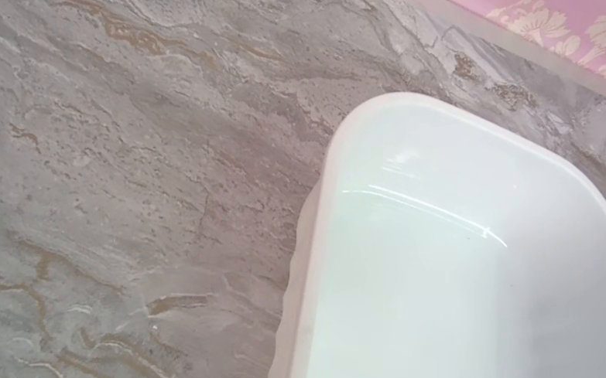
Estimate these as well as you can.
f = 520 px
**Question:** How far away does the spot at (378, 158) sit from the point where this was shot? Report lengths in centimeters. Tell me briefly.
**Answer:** The distance between the lens and the spot at (378, 158) is 25.2 centimeters.

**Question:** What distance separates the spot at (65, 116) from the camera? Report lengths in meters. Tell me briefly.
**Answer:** Seen from the camera, the spot at (65, 116) lies at a depth of 0.237 meters.

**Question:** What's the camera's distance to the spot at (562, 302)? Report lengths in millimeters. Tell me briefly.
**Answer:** Measured from the camera, the spot at (562, 302) is 259 millimeters away.

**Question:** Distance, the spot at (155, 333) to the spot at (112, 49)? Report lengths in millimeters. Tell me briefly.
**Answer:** From the spot at (155, 333) to the spot at (112, 49) it is 126 millimeters.

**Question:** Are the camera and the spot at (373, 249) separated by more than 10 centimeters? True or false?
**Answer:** true

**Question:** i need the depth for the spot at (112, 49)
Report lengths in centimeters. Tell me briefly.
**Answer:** The spot at (112, 49) has a depth from the camera of 25.7 centimeters.

